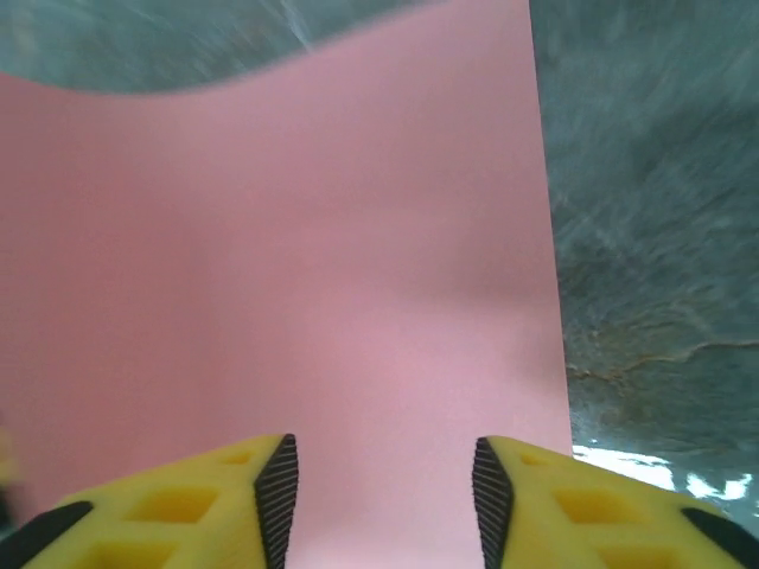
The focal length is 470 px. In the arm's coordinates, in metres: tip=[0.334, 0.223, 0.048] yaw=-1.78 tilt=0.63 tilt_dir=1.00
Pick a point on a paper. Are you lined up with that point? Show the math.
Paper: at (297, 261)
Going straight down, the gripper lands at: (458, 390)
Offset right in the image ≈ -0.054 m
Offset up in the image ≈ 0.028 m
Image right, in the arm's axes = (cos(yaw), sin(yaw)) = (cos(-1.78), sin(-1.78)) = (-0.208, -0.978)
Image up, in the arm's axes = (-sin(yaw), cos(yaw)) = (0.978, -0.208)
Move = offset right × image right + offset up × image up = -0.054 × (-0.208, -0.978) + 0.028 × (0.978, -0.208) = (0.039, 0.047) m
New position = tip + move = (0.334, 0.223) + (0.039, 0.047) = (0.373, 0.270) m
Length of the move = √(0.039² + 0.047²) = 0.061 m
Lined up (within 0.02 m)? 0.061 ≥ 0.02, so no
